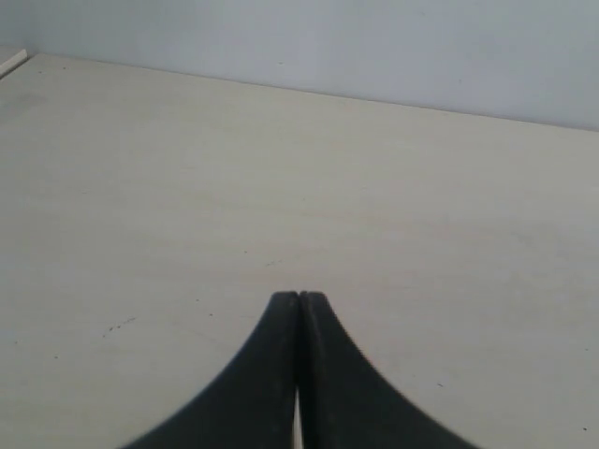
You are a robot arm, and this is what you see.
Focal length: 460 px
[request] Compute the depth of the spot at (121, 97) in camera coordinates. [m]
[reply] about 0.575 m
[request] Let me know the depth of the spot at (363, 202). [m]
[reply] about 0.459 m
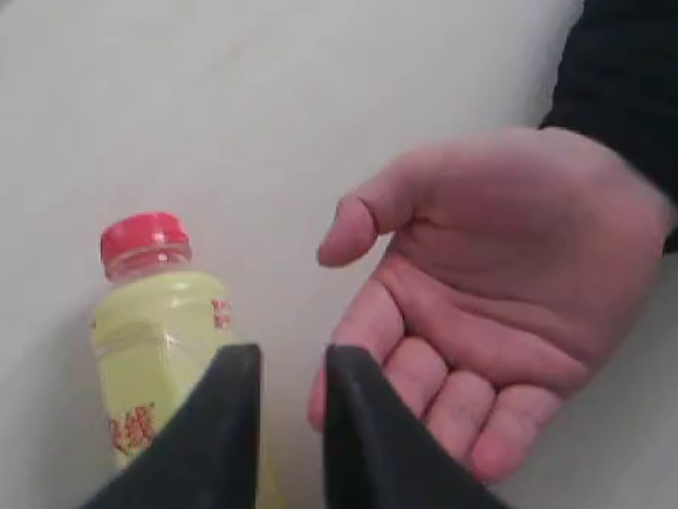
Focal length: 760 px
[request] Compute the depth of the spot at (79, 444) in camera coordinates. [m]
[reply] about 0.352 m
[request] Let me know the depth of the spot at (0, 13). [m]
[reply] about 0.449 m
